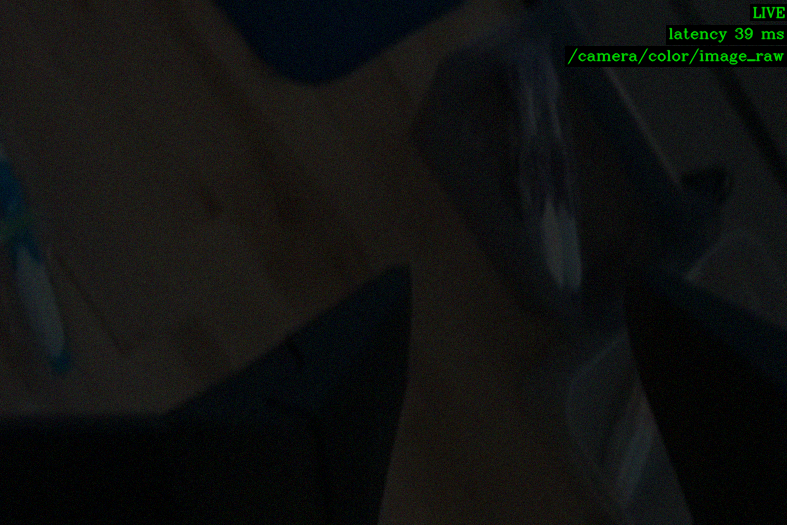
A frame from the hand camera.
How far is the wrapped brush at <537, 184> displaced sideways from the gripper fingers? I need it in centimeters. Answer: Right by 3.1cm
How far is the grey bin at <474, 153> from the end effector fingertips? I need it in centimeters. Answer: 31.4cm
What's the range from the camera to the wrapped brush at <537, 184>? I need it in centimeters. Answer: 40.8cm
